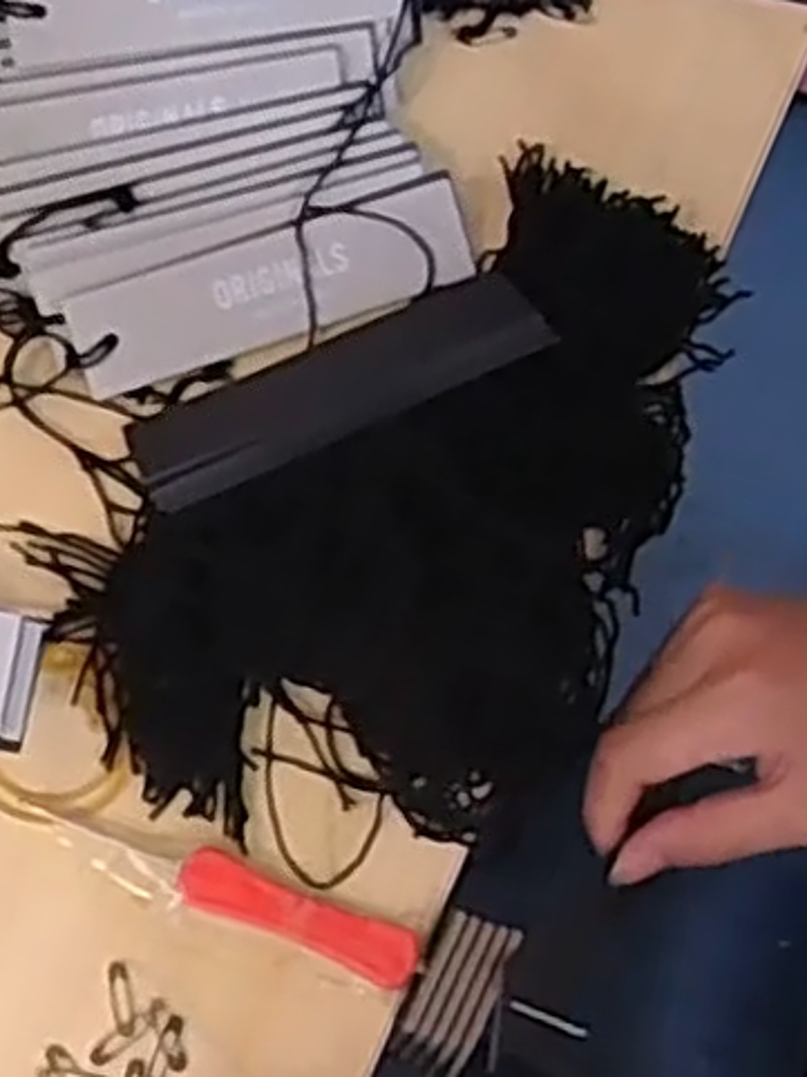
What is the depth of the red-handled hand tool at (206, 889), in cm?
38.3
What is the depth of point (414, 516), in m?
0.395
